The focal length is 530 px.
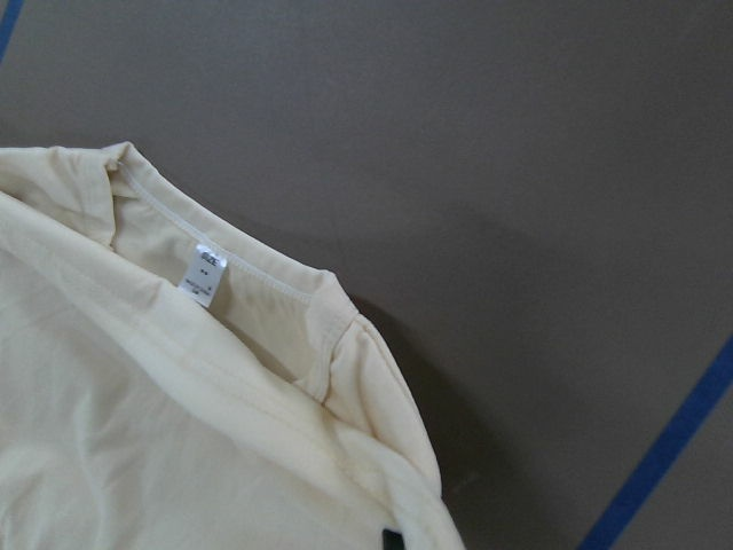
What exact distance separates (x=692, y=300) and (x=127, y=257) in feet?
0.864

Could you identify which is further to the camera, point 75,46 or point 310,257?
point 75,46

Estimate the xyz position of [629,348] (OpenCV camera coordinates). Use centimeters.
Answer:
(10.8, 3.1, 21.9)

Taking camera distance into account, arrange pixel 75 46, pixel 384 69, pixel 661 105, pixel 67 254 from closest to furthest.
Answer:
pixel 661 105 → pixel 384 69 → pixel 67 254 → pixel 75 46

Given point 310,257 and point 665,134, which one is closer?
point 665,134

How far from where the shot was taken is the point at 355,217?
0.818 feet

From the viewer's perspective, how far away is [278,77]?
0.258 m

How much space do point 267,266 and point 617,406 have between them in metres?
0.170

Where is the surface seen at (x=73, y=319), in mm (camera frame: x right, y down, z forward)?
(-161, 25, 290)

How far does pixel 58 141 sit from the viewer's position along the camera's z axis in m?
0.294

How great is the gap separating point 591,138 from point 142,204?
22.1 centimetres

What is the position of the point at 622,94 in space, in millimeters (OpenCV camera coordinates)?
(104, -73, 215)

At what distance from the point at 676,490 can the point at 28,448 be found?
1.073 feet

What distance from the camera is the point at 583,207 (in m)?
0.222

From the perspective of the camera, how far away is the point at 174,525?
0.878 feet

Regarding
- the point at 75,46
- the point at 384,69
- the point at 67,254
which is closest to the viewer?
the point at 384,69

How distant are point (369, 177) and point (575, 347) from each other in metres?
0.118

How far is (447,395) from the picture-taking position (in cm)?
23.9

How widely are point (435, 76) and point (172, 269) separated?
16.0 centimetres

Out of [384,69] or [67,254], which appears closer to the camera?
[384,69]

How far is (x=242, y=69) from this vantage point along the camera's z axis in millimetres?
263

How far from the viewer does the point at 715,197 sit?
0.208 metres

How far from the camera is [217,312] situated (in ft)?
0.907
